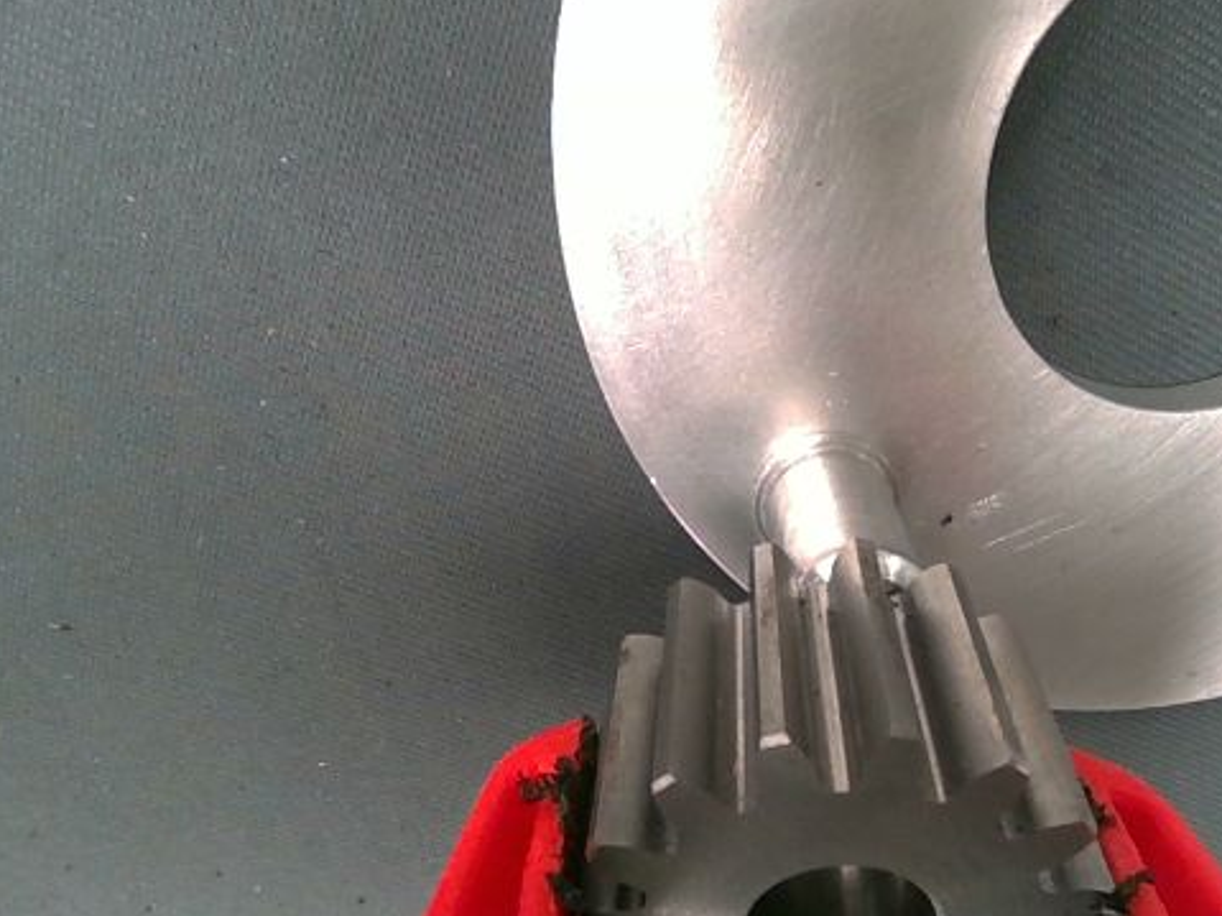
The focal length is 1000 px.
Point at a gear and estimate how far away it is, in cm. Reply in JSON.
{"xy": [845, 853], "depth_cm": 7.3}
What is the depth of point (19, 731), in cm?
13.2
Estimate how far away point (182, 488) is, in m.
0.116
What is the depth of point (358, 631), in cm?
12.7
